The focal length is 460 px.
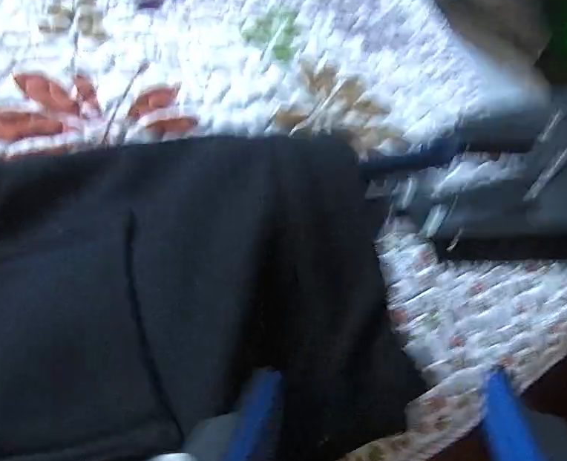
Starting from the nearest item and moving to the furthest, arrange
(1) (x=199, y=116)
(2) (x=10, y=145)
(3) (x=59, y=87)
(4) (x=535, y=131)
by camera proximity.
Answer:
1. (4) (x=535, y=131)
2. (2) (x=10, y=145)
3. (3) (x=59, y=87)
4. (1) (x=199, y=116)

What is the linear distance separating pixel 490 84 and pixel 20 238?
2.010 feet

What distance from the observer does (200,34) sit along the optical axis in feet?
1.144

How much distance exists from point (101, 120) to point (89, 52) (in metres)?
0.066

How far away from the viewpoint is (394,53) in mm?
484

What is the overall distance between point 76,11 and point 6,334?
263 mm

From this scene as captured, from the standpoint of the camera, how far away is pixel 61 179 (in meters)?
0.195

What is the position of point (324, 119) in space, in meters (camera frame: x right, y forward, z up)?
(0.031, 0.362, 0.090)

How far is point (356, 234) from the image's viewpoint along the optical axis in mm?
206

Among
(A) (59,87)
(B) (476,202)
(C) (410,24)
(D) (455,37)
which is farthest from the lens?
(D) (455,37)

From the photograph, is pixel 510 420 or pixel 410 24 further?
pixel 410 24

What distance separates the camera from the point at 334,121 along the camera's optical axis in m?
0.365

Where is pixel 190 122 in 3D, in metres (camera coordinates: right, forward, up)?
(-0.064, 0.297, 0.071)

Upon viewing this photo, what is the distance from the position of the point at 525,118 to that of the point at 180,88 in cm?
22.7

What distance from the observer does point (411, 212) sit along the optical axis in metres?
0.183

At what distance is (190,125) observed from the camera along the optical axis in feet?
0.970

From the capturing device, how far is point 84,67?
0.281 m

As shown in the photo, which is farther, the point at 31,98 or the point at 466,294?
the point at 466,294

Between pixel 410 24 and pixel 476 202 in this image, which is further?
pixel 410 24

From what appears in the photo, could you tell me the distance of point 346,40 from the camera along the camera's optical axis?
0.446 meters

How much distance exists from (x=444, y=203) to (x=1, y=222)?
192mm

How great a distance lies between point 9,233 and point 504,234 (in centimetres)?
20.1

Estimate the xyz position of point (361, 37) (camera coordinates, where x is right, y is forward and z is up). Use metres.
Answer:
(0.078, 0.467, 0.214)
